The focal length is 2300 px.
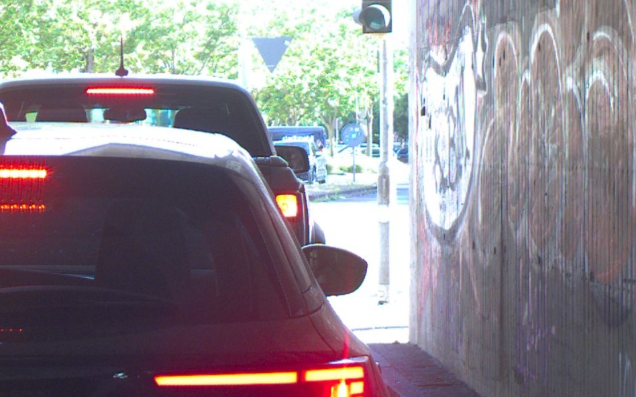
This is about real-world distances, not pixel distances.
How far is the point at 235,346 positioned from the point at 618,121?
17.3 ft

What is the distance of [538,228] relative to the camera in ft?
37.9

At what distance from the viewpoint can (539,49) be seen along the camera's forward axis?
1139 centimetres

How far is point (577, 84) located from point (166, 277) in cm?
610

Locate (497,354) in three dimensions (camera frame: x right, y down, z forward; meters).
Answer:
(0.99, 0.86, 12.79)

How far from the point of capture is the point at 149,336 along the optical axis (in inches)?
174

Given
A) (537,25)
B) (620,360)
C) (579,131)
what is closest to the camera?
(620,360)

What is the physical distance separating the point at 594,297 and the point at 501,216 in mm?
2621

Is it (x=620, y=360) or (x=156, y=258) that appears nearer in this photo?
(x=156, y=258)

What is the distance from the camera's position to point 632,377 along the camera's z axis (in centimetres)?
924

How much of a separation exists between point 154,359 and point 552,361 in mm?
6928

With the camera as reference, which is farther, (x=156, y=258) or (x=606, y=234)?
(x=606, y=234)

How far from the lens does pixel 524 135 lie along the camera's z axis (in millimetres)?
11842

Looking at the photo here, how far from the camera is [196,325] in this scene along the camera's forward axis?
4492 millimetres

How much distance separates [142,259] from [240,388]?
0.46 metres

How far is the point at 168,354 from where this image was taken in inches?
174

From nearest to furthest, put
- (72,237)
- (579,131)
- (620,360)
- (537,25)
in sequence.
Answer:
1. (72,237)
2. (620,360)
3. (579,131)
4. (537,25)

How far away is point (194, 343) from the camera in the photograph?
14.8ft

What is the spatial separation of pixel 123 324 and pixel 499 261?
27.9ft

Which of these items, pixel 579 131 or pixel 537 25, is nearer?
pixel 579 131

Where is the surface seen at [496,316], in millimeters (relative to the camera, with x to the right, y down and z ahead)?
(984, 646, 12779)

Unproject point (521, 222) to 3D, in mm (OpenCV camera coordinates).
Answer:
(1050, 121, 11959)

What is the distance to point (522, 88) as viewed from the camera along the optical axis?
465 inches
